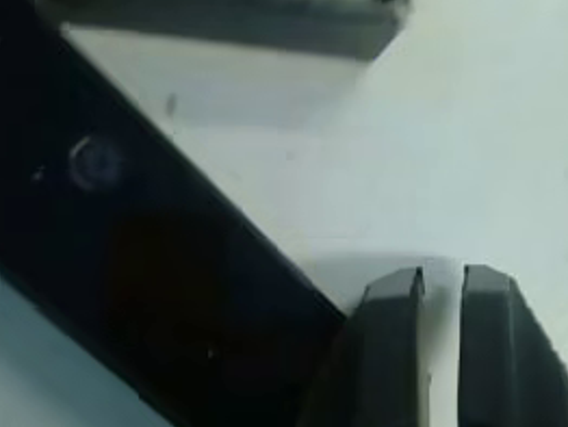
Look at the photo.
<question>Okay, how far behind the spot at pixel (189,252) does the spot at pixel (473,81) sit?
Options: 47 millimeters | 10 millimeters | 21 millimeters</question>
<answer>21 millimeters</answer>
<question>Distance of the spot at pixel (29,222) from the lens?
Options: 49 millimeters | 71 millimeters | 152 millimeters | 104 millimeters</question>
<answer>104 millimeters</answer>
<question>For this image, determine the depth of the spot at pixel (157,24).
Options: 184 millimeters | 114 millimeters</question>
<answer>114 millimeters</answer>
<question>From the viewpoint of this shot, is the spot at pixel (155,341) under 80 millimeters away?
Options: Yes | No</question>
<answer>No</answer>
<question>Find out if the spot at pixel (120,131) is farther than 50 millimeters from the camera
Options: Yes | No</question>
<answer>Yes</answer>
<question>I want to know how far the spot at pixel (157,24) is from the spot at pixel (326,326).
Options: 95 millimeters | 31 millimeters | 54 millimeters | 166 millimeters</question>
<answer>54 millimeters</answer>
